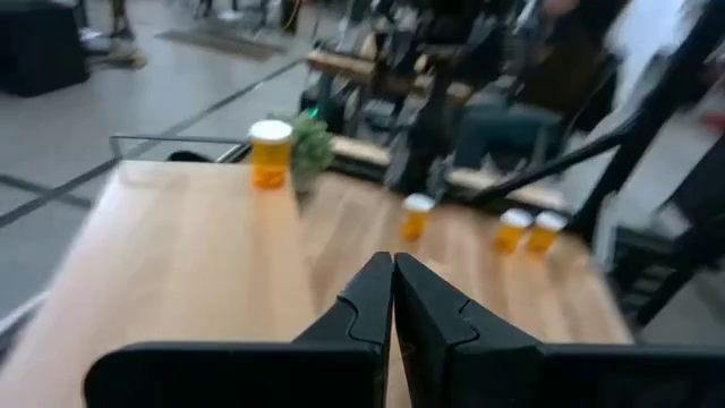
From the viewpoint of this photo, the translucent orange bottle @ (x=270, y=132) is 409 millimetres away.
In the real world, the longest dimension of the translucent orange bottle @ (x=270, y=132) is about 78 millimetres.
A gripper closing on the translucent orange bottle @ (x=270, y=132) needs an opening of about 42 millimetres.
